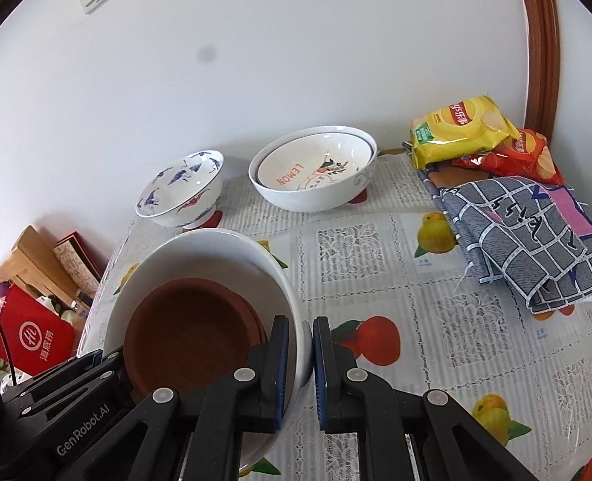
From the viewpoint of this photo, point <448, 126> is 33.5cm away.
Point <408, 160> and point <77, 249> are 92.3cm apart.
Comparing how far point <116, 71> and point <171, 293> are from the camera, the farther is point <116, 71>.
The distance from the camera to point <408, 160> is 43.0cm.
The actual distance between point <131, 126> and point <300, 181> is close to 38.4cm.
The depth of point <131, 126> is 43.9cm.
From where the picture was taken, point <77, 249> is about 61.6cm away.
